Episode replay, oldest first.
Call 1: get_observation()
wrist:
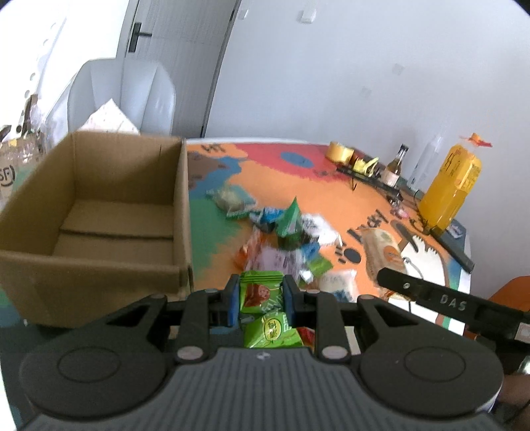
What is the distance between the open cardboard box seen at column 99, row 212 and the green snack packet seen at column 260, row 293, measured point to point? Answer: 0.250 m
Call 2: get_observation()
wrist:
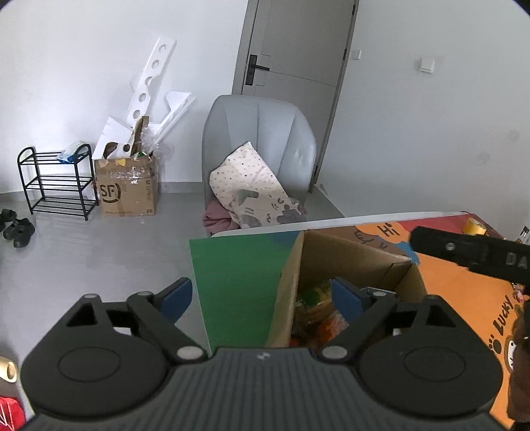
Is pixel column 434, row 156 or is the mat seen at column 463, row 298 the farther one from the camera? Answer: pixel column 434, row 156
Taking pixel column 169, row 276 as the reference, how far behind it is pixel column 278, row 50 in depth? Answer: 0.247 m
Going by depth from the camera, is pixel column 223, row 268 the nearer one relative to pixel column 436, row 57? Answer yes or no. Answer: yes
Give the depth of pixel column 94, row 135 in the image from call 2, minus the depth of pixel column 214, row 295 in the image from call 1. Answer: 1.283 m
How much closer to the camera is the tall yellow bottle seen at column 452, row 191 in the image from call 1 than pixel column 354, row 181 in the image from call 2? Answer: 1.223 m
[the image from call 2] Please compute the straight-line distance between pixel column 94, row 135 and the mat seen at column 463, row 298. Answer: 2.056 m
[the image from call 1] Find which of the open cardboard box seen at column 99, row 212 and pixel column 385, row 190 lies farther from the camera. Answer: pixel column 385, row 190
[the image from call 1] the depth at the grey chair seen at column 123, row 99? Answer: 0.825 m
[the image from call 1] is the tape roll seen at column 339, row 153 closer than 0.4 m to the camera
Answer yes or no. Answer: no
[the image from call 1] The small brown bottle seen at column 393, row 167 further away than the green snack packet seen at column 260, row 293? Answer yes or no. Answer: yes
